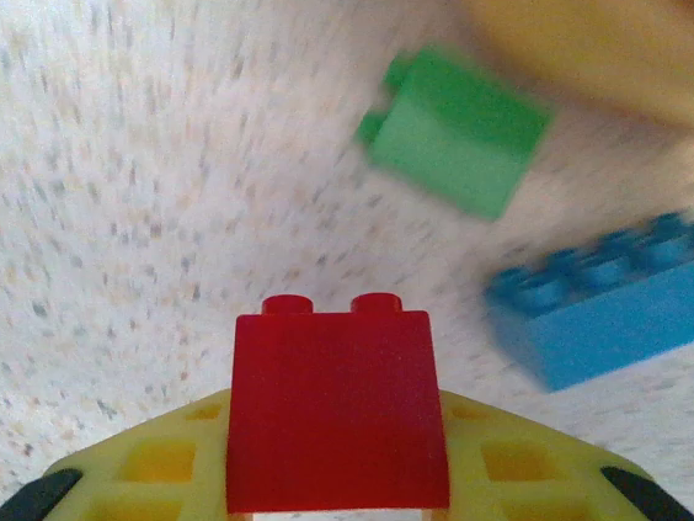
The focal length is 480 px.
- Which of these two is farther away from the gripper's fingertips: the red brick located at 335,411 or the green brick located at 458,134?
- the green brick
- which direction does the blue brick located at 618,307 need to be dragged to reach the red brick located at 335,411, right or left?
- left
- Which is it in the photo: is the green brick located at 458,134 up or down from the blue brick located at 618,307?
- up
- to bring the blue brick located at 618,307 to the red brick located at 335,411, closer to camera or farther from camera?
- closer
